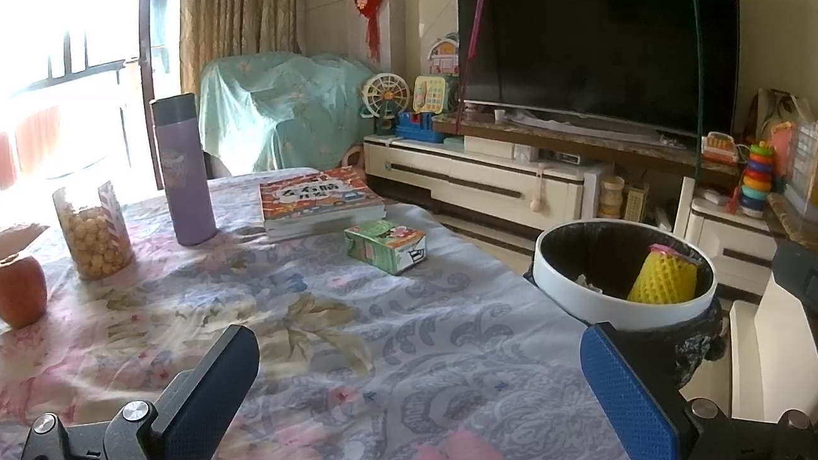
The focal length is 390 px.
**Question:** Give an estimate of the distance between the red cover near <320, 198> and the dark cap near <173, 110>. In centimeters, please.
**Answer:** 22.8 centimeters

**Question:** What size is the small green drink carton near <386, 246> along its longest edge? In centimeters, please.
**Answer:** 9.2 centimeters

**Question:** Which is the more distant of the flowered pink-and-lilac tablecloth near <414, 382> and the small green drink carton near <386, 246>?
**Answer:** the small green drink carton

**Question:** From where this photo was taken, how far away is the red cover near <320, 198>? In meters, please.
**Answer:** 0.512 meters

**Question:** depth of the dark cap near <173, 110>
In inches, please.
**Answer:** 15.7 inches

